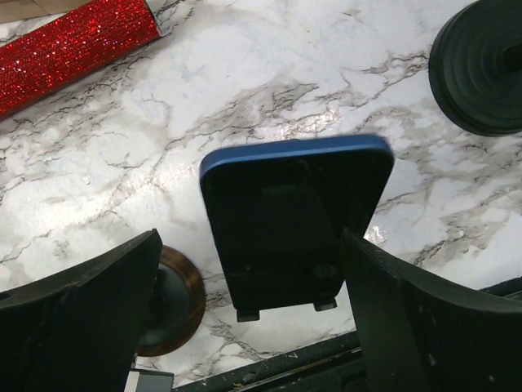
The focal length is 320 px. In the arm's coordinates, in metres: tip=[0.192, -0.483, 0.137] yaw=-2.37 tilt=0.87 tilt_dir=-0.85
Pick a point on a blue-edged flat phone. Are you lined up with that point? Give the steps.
Blue-edged flat phone: pixel (294, 150)
Spot straight below the gripper: (249, 240)
Error right in the image ≈ 0.014 m
Error up in the image ≈ 0.035 m
Image right, in the arm's axes = (cos(yaw), sin(yaw)) = (cos(-2.37), sin(-2.37)) = (-0.717, -0.697)
Image up, in the arm's axes = (-sin(yaw), cos(yaw)) = (0.697, -0.717)
Move = error right · image right + error up · image up = 0.014 · (-0.717, -0.697) + 0.035 · (0.697, -0.717) = (0.014, -0.035) m
Target = tip + move = (0.192, -0.483) + (0.014, -0.035) = (0.206, -0.518) m
Distance to move = √(0.014² + (-0.035)²) = 0.038 m
Lined up (within 0.02 m)? 0.038 ≥ 0.02, so no
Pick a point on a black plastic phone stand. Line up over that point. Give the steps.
Black plastic phone stand: pixel (325, 306)
Spot straight below the gripper: (249, 240)
Error right in the image ≈ 0.052 m
Error up in the image ≈ -0.054 m
Image right, in the arm's axes = (cos(yaw), sin(yaw)) = (cos(-2.37), sin(-2.37)) = (-0.717, -0.697)
Image up, in the arm's axes = (-sin(yaw), cos(yaw)) = (0.697, -0.717)
Move = error right · image right + error up · image up = 0.052 · (-0.717, -0.697) + (-0.054) · (0.697, -0.717) = (-0.075, 0.002) m
Target = tip + move = (0.192, -0.483) + (-0.075, 0.002) = (0.117, -0.481) m
Distance to move = √((-0.075)² + 0.002²) = 0.075 m
Lined up before moving (within 0.02 m)? 0.075 ≥ 0.02, so no
